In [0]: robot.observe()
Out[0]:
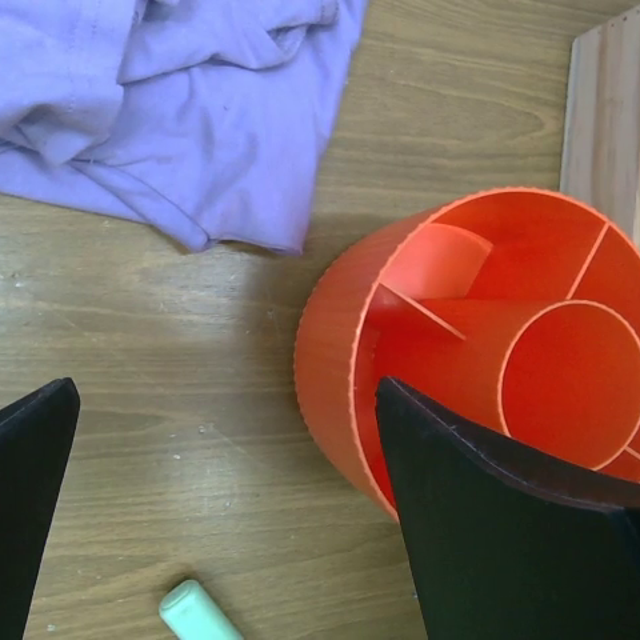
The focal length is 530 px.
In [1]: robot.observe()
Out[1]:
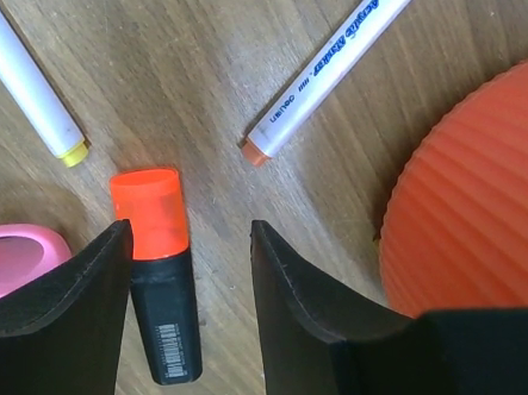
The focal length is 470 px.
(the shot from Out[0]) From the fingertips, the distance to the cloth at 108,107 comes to 12.1 cm.
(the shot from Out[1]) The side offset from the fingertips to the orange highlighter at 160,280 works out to 1.3 cm left.
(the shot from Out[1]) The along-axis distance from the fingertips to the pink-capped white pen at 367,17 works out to 6.1 cm.
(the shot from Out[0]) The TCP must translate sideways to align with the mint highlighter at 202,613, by 1.5 cm left.
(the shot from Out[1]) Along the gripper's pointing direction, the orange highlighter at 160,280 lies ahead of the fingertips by 0.5 cm.
